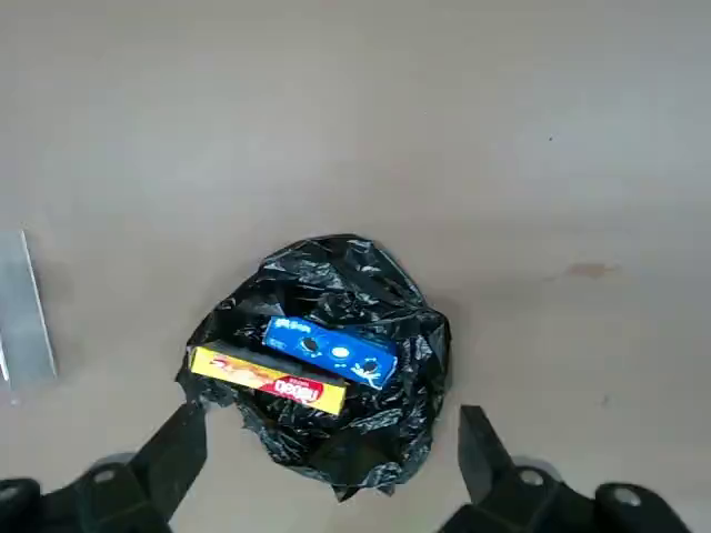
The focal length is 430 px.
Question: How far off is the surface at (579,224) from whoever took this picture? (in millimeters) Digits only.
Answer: 599

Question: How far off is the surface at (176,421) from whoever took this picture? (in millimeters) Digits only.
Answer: 140

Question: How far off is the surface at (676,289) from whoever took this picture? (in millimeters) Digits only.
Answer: 614

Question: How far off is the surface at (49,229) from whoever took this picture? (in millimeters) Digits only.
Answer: 614

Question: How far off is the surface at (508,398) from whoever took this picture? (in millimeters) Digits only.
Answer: 649

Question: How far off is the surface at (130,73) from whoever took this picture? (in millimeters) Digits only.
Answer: 573

